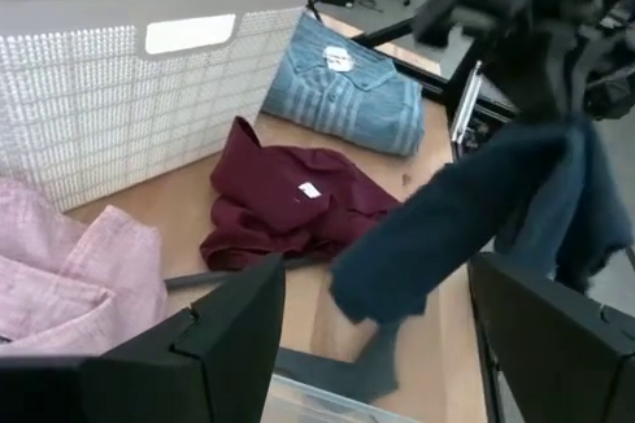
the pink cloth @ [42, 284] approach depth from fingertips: 13.1 cm
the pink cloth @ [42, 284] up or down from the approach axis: down
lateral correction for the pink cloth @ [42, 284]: 19.8 cm left
